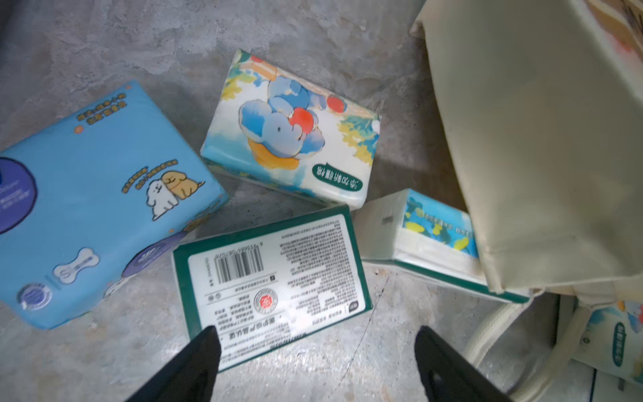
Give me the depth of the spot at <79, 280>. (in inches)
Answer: 6 inches from the camera.
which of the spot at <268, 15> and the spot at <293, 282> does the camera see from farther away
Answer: The farther one is the spot at <268, 15>.
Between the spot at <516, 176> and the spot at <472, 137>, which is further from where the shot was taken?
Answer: The spot at <472, 137> is further.
